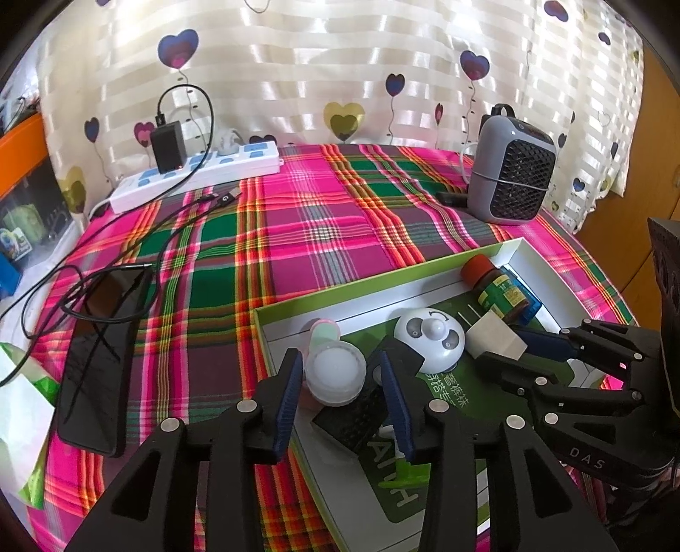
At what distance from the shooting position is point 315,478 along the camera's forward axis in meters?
0.106

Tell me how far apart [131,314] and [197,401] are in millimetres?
90

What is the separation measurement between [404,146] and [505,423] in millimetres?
498

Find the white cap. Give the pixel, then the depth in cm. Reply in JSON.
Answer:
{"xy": [335, 373], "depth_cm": 10.8}

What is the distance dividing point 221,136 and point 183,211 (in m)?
0.157

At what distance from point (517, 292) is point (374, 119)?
38.0 cm

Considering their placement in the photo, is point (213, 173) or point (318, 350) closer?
point (318, 350)

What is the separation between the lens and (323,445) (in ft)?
0.390

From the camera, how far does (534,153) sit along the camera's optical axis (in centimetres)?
19.6

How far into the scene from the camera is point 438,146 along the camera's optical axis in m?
0.451

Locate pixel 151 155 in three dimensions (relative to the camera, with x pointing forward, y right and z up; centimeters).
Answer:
(31.4, -31.6, 22.5)

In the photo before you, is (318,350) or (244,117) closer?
(318,350)

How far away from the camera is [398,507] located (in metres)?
0.096

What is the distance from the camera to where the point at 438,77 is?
13.05 inches

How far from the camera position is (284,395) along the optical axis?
0.274ft

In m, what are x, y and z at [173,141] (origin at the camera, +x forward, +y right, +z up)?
(0.246, -0.212, 0.189)

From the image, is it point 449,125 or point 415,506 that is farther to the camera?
point 449,125

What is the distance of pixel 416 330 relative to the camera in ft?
0.487
